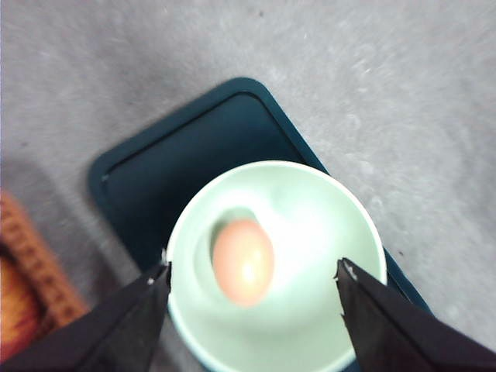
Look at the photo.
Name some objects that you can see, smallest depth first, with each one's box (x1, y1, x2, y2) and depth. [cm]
1. brown woven basket: [0, 191, 88, 338], 20.2 cm
2. brown egg: [0, 256, 42, 362], 20.4 cm
3. brown egg: [213, 219, 274, 307], 24.9 cm
4. light green bowl: [167, 160, 387, 372], 26.4 cm
5. black tray: [88, 78, 429, 312], 27.8 cm

